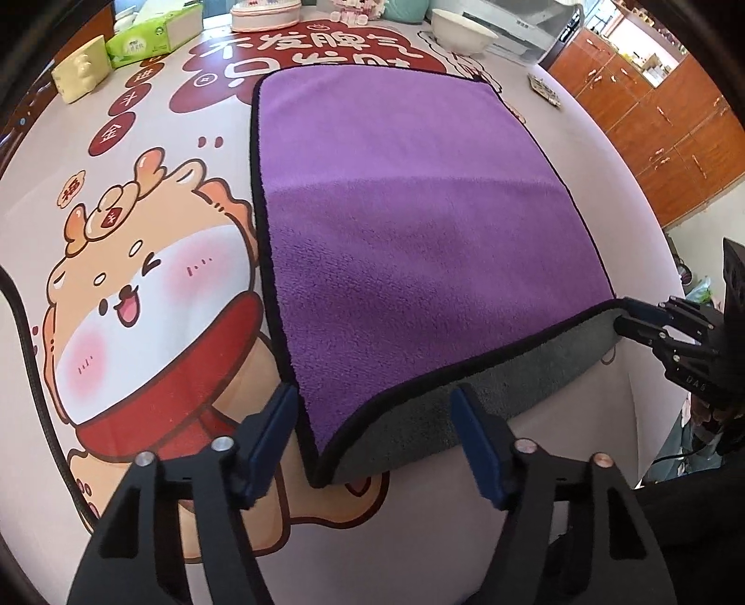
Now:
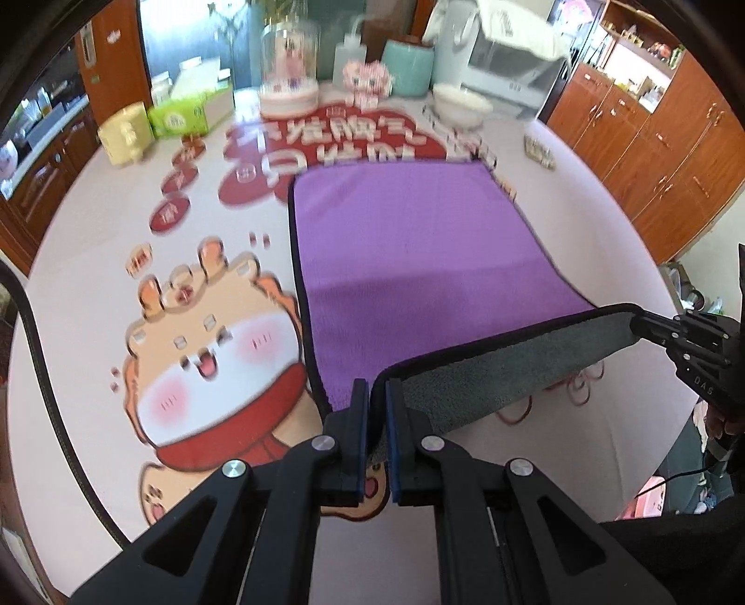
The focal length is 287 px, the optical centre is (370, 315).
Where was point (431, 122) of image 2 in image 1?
[428, 44]
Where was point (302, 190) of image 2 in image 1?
[271, 87]
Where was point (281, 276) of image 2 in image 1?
[233, 181]
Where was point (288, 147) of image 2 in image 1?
[259, 55]
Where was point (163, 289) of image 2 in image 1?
[89, 217]
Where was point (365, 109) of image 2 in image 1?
[353, 26]
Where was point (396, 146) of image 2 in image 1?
[388, 58]
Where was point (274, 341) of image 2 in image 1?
[216, 266]
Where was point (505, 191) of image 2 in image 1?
[514, 114]
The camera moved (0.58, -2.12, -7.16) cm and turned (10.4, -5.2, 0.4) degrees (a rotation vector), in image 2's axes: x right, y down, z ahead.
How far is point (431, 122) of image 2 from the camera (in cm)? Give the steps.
Same point in image 1: (428, 44)
Lens distortion: too large to triangulate
Depth by eye ~ 42.6 cm
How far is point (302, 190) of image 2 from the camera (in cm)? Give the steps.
Same point in image 1: (271, 87)
Lens distortion: too large to triangulate
Depth by eye ~ 29.0 cm
